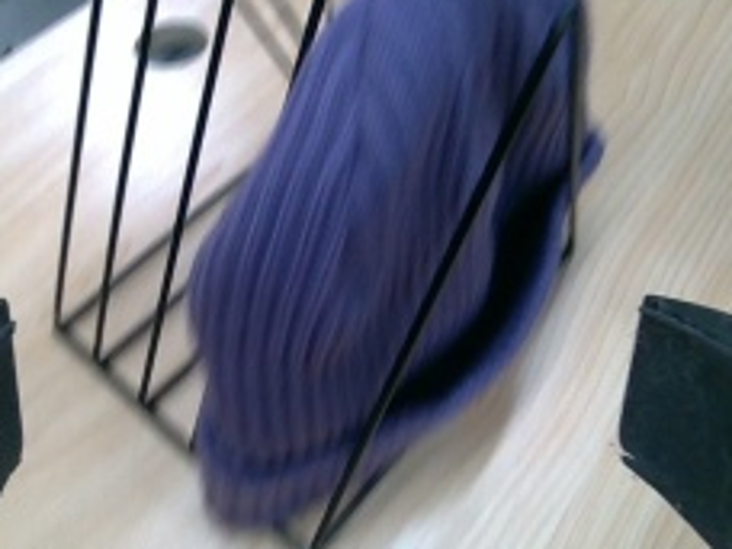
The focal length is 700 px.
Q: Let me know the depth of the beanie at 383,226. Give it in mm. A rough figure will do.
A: Somewhere near 195 millimeters.
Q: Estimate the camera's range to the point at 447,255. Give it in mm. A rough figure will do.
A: Estimated at 196 millimeters.
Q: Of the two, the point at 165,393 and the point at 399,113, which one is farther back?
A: The point at 165,393, by depth.
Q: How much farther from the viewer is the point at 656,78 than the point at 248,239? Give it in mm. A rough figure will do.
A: 241 millimeters farther.
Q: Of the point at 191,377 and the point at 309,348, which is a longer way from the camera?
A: the point at 191,377
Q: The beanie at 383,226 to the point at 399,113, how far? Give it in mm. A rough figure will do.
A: Somewhere around 30 millimeters.
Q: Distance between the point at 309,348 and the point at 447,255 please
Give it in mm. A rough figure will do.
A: Looks like 46 millimeters.
